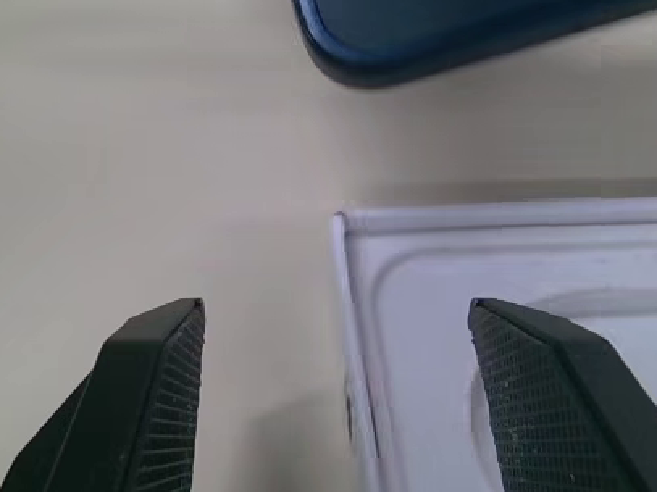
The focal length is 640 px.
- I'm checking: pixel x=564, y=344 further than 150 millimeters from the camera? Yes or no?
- No.
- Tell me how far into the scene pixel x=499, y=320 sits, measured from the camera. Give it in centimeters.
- 9.5 centimeters.
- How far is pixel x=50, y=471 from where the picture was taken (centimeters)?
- 6.0 centimeters.
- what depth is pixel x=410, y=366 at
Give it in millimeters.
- 130 millimeters.
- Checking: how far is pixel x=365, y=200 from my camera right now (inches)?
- 5.9 inches.
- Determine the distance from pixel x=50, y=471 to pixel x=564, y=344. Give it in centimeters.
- 5.9 centimeters.
